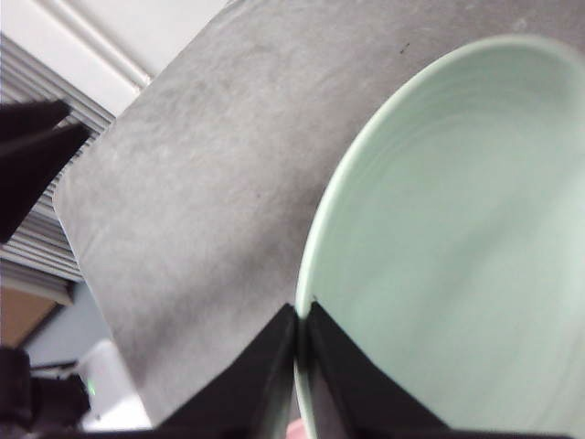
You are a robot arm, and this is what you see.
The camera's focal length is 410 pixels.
The scene depth at the surface at 207,334 is 460 mm.
From the lens, the surface at 434,145 is about 156 mm away.
Of the surface at 43,46 and the surface at 495,115, the camera is farther from the surface at 43,46.
Weighing the surface at 254,117 against the surface at 109,108 for camera distance, the nearer is the surface at 254,117.
Taking depth into account, the surface at 43,46 and the surface at 207,334 are 1218 mm apart.
The surface at 113,293 and the surface at 254,117 are 300 mm apart.
